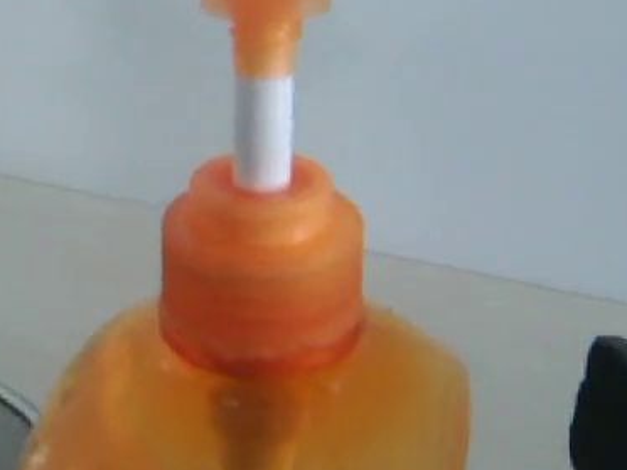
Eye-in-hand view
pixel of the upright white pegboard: not visible
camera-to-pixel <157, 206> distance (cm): 66
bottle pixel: <263, 285>
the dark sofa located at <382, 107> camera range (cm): not in frame
